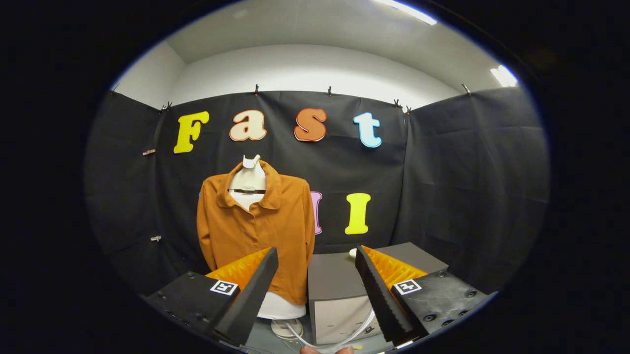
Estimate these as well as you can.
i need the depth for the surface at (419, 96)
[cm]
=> 110.7
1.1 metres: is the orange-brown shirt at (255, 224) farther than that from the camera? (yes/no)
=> no
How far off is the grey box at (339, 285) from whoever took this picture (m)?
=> 0.413
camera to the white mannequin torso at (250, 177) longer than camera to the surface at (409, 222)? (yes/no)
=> no
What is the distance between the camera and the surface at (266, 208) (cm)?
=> 49.0
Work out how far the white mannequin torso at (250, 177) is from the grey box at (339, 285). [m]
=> 0.501
